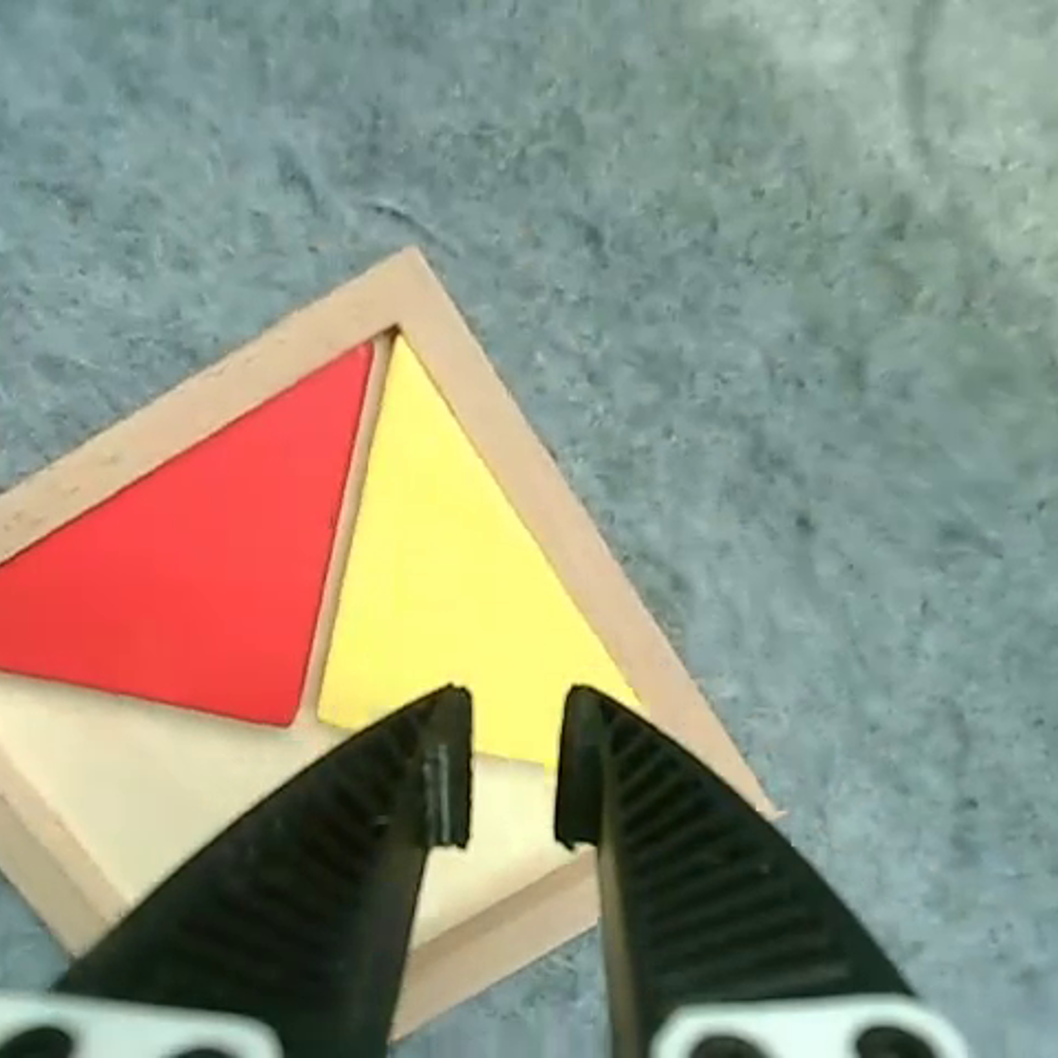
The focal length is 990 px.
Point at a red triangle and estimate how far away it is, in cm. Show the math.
Location: (179, 594)
Endpoints: (125, 487), (269, 722)
Apparent size = sqrt((269 - 125)^2 + (722 - 487)^2) = 276 px
Physical size: about 4.6 cm
Distance = focal length * physical size / apparent size = 990 * 4.6 / 276 = 16.5 cm
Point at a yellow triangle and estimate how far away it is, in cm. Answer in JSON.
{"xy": [452, 596], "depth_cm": 16.8}
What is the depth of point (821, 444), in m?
0.176
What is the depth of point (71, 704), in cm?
17.7
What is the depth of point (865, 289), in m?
0.172
